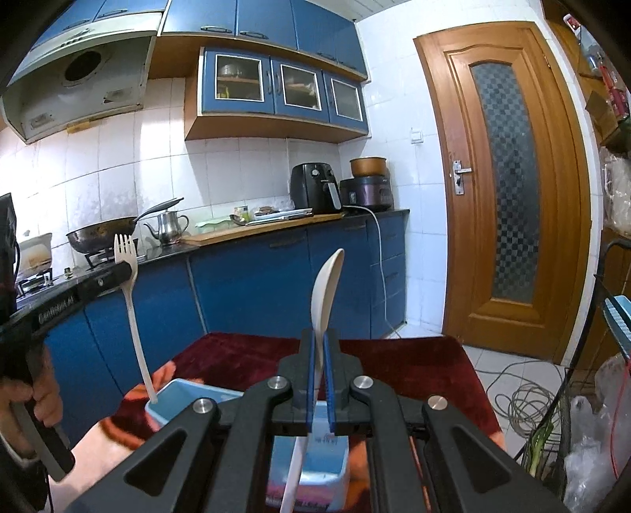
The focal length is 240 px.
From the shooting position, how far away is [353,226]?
1.109m

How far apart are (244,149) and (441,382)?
1.376 meters

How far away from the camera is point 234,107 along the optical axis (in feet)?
2.708

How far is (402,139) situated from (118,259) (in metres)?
1.530

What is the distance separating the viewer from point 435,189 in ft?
3.956

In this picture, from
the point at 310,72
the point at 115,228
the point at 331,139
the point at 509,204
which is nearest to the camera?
the point at 115,228

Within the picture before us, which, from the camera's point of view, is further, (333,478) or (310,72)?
(310,72)

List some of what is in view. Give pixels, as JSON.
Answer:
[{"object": "blue bin", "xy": [189, 398]}]

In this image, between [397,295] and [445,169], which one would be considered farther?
[397,295]

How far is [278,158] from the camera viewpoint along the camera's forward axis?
1337 mm

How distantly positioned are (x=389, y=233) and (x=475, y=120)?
81.2 centimetres

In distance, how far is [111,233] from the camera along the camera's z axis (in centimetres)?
59.7

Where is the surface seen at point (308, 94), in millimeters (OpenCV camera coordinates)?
(-40, -978, 1052)

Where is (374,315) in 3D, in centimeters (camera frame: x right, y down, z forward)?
(33.4, 23.7, 134.2)

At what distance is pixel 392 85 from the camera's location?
113.7 centimetres

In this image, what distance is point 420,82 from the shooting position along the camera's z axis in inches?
39.30

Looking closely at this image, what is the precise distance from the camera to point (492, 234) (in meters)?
0.972

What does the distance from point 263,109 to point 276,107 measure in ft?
0.260
